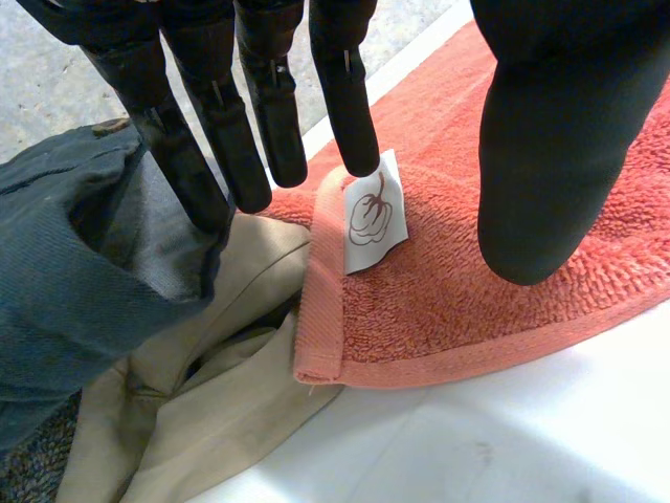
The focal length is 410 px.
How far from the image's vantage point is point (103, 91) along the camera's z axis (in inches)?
21.28

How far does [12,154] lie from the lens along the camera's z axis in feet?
1.64

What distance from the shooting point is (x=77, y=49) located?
0.52 metres

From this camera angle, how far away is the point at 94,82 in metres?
0.54

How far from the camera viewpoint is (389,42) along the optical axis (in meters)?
0.76

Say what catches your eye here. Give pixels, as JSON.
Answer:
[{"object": "small white label", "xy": [369, 213]}, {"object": "beige cloth", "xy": [209, 367]}]

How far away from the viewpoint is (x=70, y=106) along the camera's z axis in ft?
1.72

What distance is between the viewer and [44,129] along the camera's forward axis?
1.683 feet

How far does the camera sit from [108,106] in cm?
54.6
